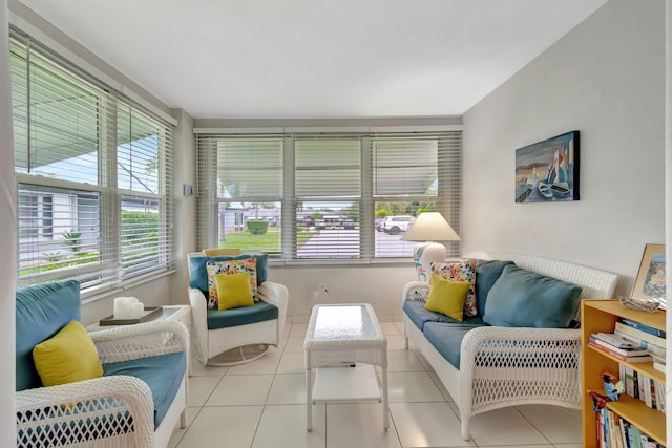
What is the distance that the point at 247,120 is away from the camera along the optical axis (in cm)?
361

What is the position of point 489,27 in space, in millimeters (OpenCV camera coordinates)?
(969, -1236, 1946)

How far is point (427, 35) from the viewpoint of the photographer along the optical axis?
6.63 feet

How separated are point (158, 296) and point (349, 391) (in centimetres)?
220

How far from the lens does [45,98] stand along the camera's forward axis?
1827 mm

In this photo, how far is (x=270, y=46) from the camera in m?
2.14

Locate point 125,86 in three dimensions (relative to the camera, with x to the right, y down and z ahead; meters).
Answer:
(-1.75, -1.14, 2.57)

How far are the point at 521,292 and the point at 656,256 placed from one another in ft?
2.26

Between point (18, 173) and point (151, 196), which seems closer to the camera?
point (18, 173)

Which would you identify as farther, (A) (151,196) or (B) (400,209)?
(B) (400,209)

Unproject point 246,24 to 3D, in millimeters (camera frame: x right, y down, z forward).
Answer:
(-553, -1230, 1905)

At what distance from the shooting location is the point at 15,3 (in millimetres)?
1688

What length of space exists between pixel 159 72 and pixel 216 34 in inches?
34.0

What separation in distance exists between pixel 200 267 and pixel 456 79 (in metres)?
2.84

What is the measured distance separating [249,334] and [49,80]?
2.17 metres

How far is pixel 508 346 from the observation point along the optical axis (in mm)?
1716

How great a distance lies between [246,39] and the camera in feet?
6.74

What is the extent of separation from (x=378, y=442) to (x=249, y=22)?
2550 millimetres

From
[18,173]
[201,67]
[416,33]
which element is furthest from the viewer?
[201,67]

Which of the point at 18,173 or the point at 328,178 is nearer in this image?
the point at 18,173

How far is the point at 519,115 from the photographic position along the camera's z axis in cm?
253

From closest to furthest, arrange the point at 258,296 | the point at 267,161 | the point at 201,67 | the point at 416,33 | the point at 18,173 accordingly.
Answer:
the point at 18,173 → the point at 416,33 → the point at 201,67 → the point at 258,296 → the point at 267,161

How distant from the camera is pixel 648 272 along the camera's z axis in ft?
4.83
